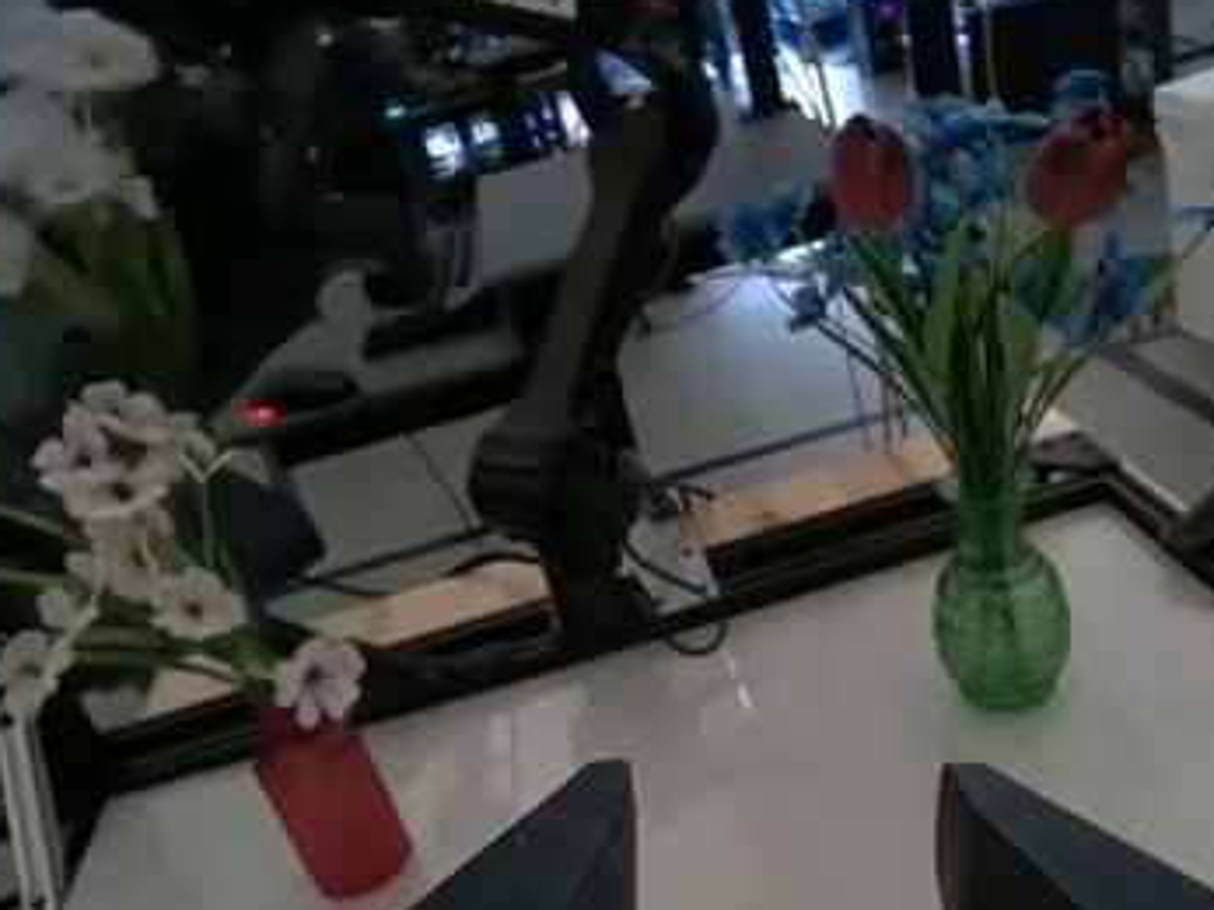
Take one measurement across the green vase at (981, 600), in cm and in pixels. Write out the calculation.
True size ≈ 6.9 cm
Opposite edges: (935, 600), (1065, 600)
Size in the image = 1065 - 935 = 130 px
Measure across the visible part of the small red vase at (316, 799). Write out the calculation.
True size ≈ 5.4 cm
Opposite edges: (281, 817), (375, 770)
Size in the image = √((375 - 281)² + (817 - 770)²) = 105 px
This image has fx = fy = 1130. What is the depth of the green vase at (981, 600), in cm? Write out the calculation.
Depth = focal length · true size / size in the image = 1130 · 6.9 / 130 = 60.0 cm
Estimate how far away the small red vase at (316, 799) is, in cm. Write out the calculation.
Depth = focal length · true size / size in the image = 1130 · 5.4 / 105 = 58.1 cm
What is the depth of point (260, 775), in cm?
59.6
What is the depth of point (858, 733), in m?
0.65
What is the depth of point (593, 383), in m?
0.70
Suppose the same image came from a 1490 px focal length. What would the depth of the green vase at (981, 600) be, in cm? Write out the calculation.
Depth = focal length · true size / size in the image = 1490 · 6.9 / 130 = 79.1 cm
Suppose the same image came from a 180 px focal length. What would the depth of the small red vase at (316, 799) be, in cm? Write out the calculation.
Depth = focal length · true size / size in the image = 180 · 5.4 / 105 = 9.3 cm
